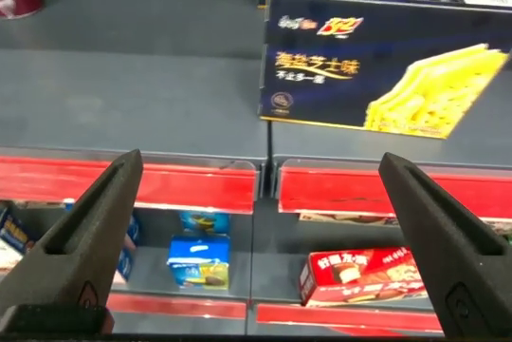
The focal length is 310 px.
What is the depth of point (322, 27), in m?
0.198
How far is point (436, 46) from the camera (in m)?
0.196
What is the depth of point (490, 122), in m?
0.265
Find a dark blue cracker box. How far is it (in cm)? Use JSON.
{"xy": [385, 66], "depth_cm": 21.1}
